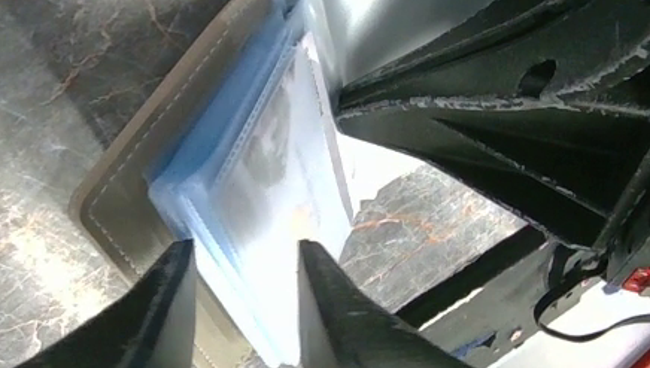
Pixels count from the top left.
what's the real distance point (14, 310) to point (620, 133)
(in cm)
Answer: 16.8
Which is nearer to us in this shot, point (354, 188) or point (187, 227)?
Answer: point (187, 227)
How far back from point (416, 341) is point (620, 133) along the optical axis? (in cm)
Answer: 5.9
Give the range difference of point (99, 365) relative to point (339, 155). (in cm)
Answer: -12.8
